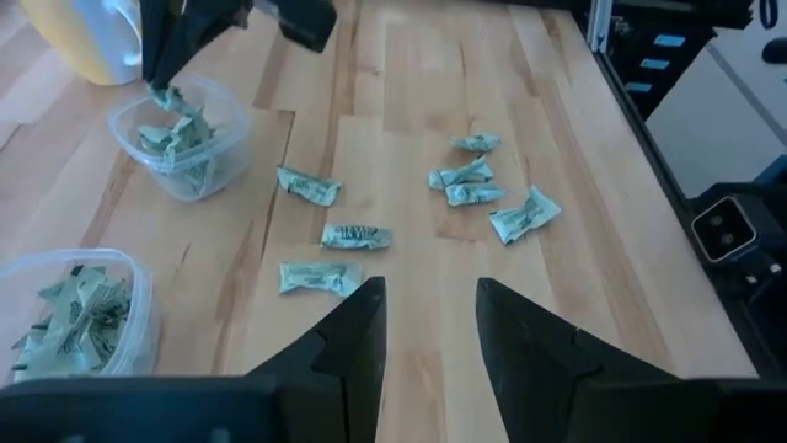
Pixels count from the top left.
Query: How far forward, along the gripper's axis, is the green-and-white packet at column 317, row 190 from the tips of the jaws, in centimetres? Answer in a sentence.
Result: The approach depth from the fingertips to the green-and-white packet at column 317, row 190 is about 22.1 centimetres.
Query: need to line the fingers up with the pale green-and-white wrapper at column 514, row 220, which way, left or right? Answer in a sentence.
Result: The pale green-and-white wrapper at column 514, row 220 is positioned to the gripper's right.
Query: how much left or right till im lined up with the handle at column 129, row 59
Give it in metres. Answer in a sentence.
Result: Lining my fingers up with the handle at column 129, row 59 takes a sideways move of 0.258 metres to the left.
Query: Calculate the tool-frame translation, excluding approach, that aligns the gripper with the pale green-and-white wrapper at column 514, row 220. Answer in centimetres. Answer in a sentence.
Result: Aligning the claw with the pale green-and-white wrapper at column 514, row 220 in the gripper's own frame takes 8.7 centimetres to the right and 5.4 centimetres down.
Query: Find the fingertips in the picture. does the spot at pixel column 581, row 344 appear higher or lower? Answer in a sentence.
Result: In the picture, the spot at pixel column 581, row 344 appears lower than the fingertips.
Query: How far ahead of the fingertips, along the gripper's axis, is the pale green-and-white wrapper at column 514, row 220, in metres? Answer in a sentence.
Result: The approach-axis offset between the TCP and the pale green-and-white wrapper at column 514, row 220 is 0.216 metres.
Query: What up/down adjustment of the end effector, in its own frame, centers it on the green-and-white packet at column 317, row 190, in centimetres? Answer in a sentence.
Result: The TCP, moving up or down in the end effector's frame to center on the green-and-white packet at column 317, row 190, needs to go 2.9 centimetres down.
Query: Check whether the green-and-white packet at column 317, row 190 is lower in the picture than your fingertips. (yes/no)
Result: No.
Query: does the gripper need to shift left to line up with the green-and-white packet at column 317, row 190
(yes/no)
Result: Yes
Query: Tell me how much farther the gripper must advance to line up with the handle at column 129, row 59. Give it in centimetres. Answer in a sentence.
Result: The approach depth from the fingertips to the handle at column 129, row 59 is about 29.7 centimetres.
